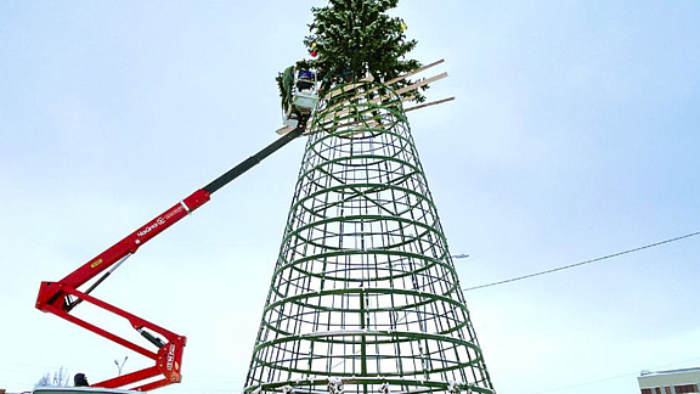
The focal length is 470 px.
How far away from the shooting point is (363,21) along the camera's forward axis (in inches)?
326

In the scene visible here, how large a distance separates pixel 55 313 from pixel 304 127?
9733 millimetres

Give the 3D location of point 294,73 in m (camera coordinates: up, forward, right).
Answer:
(2.36, 9.11, -1.09)

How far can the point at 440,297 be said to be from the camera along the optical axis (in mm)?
5269

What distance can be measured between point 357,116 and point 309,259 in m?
2.93

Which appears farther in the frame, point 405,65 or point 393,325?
point 405,65

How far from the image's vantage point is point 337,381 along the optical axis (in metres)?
4.51

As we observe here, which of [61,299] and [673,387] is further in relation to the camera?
[673,387]

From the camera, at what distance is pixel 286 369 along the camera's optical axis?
18.7 feet

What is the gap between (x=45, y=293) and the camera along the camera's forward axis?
13687 millimetres

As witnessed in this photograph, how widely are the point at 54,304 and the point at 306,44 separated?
11.5 metres

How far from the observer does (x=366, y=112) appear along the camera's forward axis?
7744mm

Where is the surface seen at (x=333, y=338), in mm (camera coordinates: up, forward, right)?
(-1958, 6377, -240)

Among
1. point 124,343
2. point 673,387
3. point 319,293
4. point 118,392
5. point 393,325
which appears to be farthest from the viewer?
point 673,387

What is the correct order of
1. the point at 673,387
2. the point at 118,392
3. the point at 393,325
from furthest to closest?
the point at 673,387
the point at 118,392
the point at 393,325

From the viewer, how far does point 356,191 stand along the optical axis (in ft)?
21.4

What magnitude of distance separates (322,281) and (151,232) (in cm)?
1093

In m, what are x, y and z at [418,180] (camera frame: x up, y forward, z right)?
(0.23, 6.88, 0.97)

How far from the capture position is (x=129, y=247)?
14.7 m

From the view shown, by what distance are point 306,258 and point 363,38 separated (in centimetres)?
407

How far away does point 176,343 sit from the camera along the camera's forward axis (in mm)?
14230

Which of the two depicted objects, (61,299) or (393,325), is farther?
(61,299)

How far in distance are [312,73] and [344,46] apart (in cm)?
89
